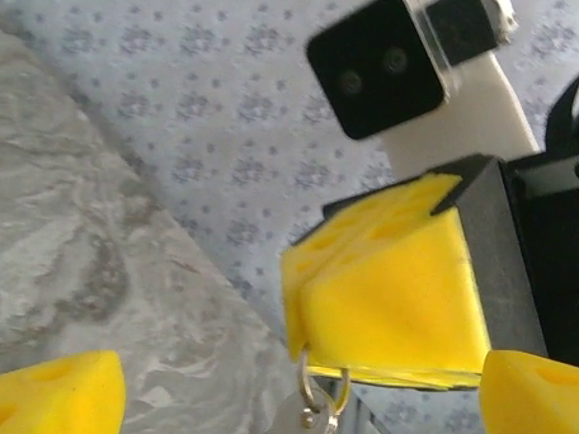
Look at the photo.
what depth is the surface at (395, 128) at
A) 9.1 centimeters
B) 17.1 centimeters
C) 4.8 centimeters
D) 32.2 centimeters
B)
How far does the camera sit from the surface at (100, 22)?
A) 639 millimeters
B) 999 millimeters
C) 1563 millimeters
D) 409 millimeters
A)
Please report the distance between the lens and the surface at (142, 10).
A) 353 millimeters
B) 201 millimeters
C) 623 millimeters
C)
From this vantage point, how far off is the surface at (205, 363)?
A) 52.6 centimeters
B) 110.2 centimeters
A)
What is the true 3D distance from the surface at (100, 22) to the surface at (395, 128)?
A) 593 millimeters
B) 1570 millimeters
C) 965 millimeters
A)
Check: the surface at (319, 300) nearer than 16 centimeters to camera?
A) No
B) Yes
B)
